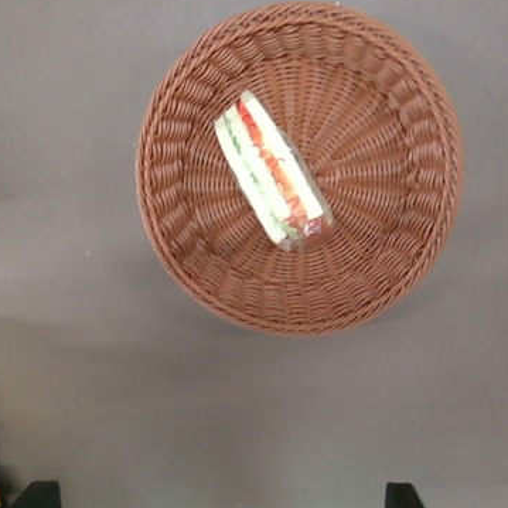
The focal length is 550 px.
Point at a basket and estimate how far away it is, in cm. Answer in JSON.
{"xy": [347, 88], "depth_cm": 50.2}
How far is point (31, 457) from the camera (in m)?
0.669
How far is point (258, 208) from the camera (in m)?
0.450
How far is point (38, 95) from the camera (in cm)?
52.5
